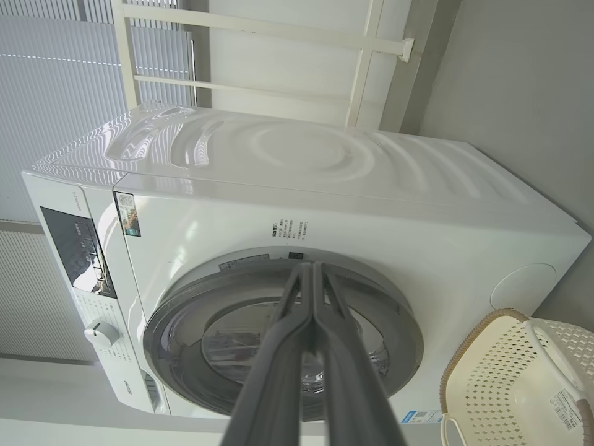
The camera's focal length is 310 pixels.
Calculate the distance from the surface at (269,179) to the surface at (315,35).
about 80.9 centimeters

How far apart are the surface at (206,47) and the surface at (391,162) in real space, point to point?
about 87.1 centimeters

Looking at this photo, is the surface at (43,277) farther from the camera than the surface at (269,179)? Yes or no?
yes

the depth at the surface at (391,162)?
about 56.8 centimeters

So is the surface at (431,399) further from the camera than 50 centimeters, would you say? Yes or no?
yes

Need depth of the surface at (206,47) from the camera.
about 106.4 centimeters

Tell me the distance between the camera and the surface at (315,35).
about 101.7 centimeters

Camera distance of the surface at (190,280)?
about 44.6 centimeters

